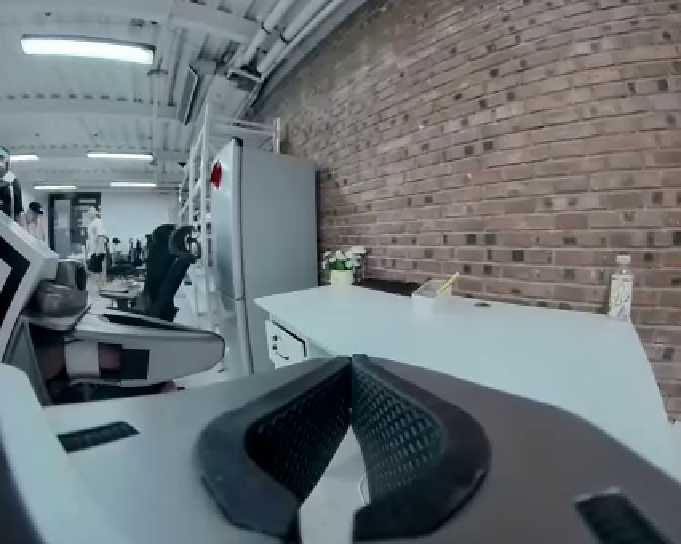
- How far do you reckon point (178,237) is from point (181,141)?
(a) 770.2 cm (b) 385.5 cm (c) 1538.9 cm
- b
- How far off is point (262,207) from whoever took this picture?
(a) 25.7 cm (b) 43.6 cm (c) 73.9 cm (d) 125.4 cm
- d
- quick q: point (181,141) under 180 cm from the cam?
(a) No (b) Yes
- a
